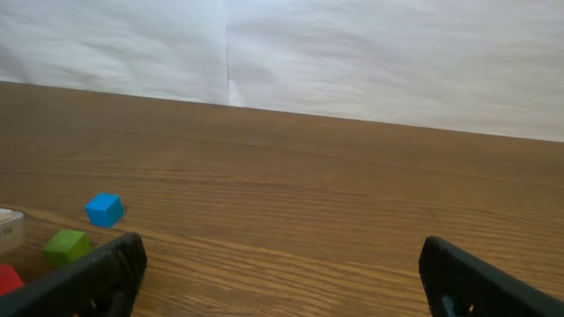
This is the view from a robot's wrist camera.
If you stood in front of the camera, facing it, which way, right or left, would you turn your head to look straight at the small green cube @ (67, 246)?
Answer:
right
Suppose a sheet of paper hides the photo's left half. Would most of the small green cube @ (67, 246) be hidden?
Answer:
yes
